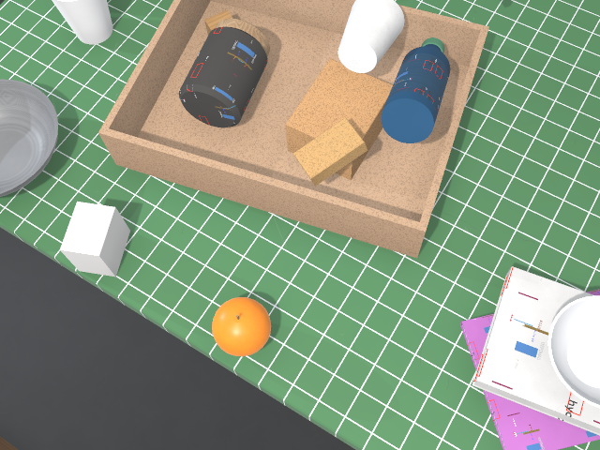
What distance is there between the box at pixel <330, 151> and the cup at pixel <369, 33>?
15.7 cm
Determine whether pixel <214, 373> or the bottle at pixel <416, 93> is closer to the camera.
The bottle at pixel <416, 93>
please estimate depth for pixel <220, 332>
71.5 cm
